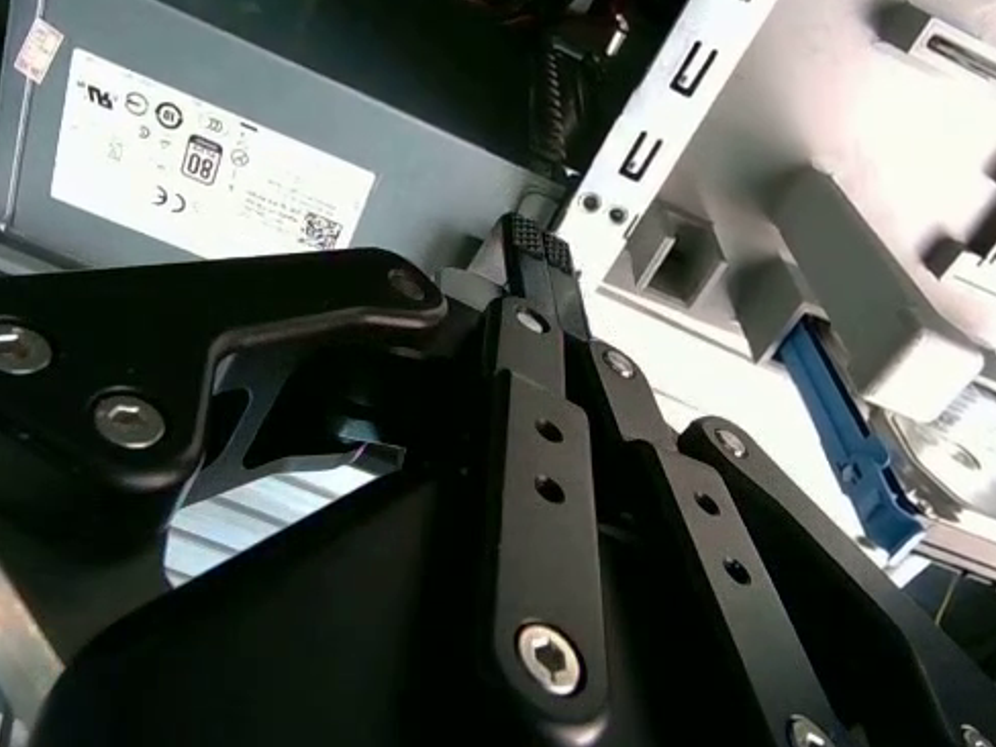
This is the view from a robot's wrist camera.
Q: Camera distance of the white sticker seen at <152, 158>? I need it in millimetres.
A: Around 207 mm
